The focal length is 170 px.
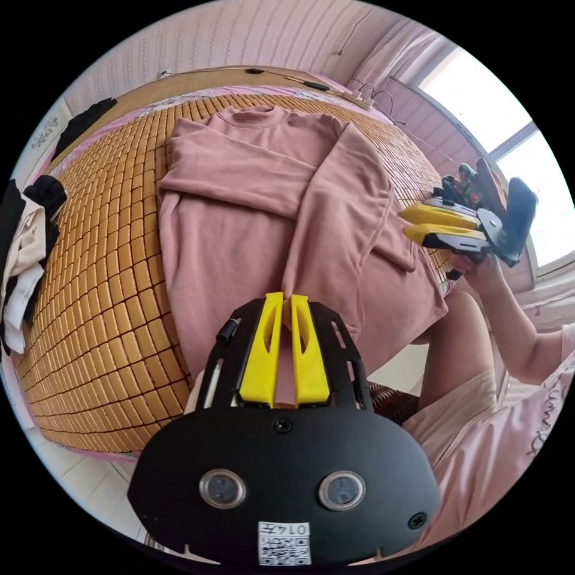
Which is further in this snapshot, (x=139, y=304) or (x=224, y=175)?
(x=224, y=175)

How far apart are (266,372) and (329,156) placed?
0.389 m

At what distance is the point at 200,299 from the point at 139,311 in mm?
86

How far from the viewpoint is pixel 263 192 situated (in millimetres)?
225

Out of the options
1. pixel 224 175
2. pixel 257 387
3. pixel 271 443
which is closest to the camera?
pixel 271 443

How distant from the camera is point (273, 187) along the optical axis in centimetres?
23.7

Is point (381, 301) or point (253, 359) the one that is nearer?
point (253, 359)

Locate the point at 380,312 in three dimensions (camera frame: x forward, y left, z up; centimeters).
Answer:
(24.5, -14.5, -3.0)

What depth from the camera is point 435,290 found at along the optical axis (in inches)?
11.50

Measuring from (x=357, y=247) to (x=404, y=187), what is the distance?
0.361 meters

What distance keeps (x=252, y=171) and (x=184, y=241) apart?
163mm

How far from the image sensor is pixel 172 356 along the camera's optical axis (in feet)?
0.531

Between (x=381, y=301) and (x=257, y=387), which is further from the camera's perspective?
(x=381, y=301)

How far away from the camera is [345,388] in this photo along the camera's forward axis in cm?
6.2

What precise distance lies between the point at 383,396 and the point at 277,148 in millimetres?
699

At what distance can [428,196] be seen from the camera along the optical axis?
0.418 metres

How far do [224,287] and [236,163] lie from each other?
0.210 m

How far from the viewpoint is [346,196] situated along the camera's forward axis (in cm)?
25.4

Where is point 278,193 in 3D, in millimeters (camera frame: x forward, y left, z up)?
(235, 17, 156)

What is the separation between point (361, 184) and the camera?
0.916 feet

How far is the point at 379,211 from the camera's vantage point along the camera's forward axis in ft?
0.886

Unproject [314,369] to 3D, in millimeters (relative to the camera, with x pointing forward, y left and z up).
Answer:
(71, -11, -34)

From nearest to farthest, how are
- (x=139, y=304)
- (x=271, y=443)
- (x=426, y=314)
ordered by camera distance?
(x=271, y=443), (x=139, y=304), (x=426, y=314)
